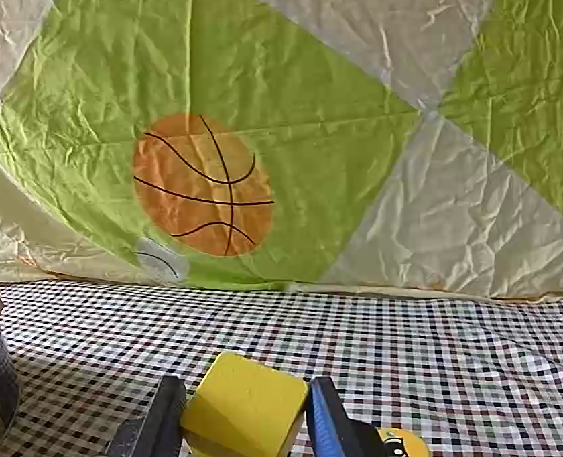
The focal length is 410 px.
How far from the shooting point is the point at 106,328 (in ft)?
1.25

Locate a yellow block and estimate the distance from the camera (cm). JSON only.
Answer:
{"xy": [245, 415], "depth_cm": 10.0}

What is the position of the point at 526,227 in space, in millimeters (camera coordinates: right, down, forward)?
(274, -9, 403)

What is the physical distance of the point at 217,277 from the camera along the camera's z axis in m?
0.47

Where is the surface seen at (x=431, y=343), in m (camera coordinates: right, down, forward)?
(0.139, 0.101, 0.350)

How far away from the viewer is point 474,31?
366 millimetres

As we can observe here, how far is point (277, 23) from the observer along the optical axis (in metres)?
0.38

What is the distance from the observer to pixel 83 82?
40.8cm

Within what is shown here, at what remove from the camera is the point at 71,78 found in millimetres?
407

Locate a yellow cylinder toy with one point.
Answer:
(403, 446)

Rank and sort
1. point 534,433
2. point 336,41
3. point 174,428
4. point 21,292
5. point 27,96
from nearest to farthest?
point 174,428, point 534,433, point 336,41, point 27,96, point 21,292

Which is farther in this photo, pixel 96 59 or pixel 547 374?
pixel 96 59

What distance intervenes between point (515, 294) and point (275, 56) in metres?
0.37

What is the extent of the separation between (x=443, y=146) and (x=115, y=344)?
0.38m

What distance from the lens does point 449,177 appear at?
1.324ft

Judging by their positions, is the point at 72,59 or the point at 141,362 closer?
the point at 141,362

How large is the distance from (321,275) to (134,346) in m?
0.21

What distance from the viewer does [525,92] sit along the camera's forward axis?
37.2cm

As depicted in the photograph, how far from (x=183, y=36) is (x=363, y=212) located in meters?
0.26
